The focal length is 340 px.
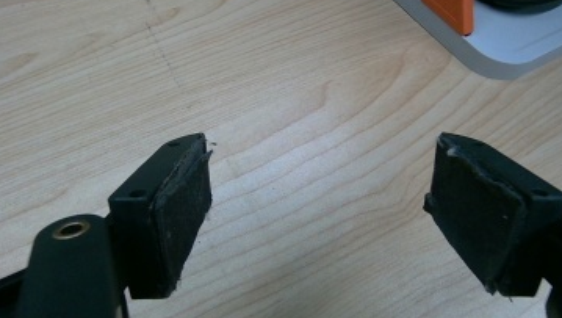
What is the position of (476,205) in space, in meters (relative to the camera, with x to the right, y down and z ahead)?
(0.048, 0.012, 0.081)

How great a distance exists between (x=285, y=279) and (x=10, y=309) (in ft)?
0.289

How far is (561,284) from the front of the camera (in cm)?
6.4

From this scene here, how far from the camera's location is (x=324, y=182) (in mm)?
154

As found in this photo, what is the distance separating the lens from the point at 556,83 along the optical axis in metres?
0.182

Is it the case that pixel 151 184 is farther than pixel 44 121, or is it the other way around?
pixel 44 121

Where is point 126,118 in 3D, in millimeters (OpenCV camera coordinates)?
(-77, -20, 174)

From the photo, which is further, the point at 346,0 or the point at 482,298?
the point at 346,0

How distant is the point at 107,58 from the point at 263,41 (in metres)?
0.088

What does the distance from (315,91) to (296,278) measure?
0.317 ft

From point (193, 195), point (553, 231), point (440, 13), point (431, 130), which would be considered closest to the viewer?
point (553, 231)

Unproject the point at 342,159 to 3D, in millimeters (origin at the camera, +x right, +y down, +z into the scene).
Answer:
(29, 0, 160)

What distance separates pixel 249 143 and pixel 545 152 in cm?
14.6

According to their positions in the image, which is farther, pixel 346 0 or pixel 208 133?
pixel 346 0

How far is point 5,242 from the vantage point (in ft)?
0.467

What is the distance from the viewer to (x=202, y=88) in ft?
0.601

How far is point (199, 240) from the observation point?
0.464 feet

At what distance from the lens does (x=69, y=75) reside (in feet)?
0.619

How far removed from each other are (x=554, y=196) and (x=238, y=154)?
0.402 feet

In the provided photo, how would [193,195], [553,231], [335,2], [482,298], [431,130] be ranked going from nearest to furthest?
[553,231], [193,195], [482,298], [431,130], [335,2]

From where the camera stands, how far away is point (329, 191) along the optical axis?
0.497 feet

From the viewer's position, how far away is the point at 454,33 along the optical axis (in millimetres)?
187

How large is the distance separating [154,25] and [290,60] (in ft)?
0.283
